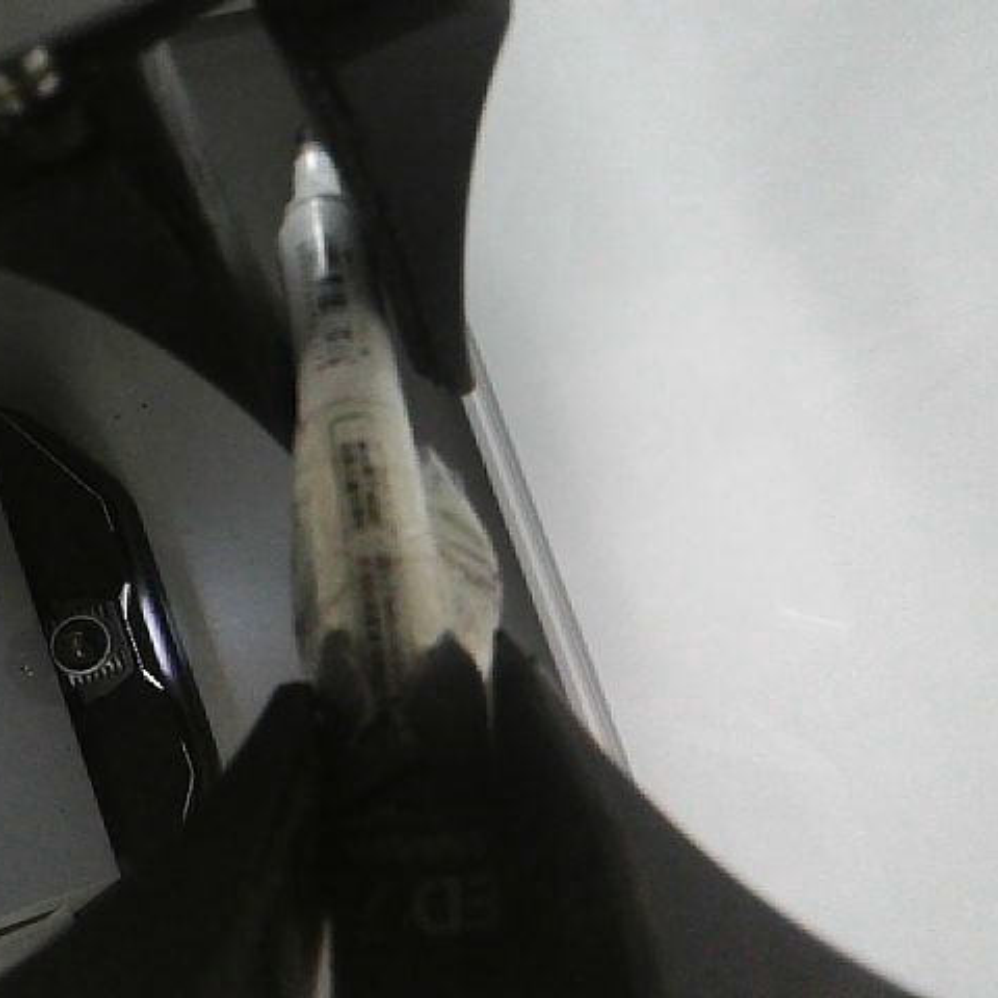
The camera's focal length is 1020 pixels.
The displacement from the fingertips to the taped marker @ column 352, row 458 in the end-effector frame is 0.009 metres left, 0.027 metres up and 0.025 metres forward.
